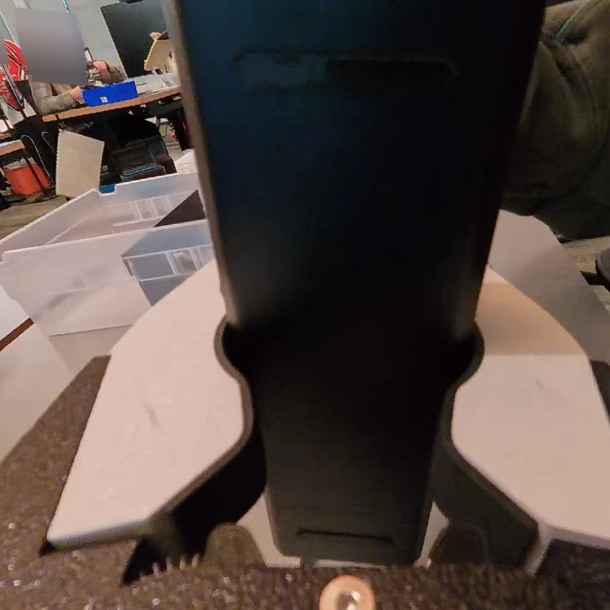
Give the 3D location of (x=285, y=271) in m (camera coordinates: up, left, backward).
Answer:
(0.006, 0.003, -0.081)

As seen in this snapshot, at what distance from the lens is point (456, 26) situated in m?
0.054

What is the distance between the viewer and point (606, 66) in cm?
20.5

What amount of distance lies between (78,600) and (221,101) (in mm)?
66

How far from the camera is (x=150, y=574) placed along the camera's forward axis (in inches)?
2.55

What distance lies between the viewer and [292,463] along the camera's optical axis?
109mm

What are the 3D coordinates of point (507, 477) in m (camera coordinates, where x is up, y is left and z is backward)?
(-0.026, -0.031, -0.064)

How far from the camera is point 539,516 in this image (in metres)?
0.059

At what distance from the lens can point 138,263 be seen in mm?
436

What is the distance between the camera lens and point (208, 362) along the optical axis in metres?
0.090

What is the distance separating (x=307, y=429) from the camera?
0.102m

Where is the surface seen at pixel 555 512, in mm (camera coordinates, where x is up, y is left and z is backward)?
(-29, -35, -59)

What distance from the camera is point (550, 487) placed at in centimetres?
6.2
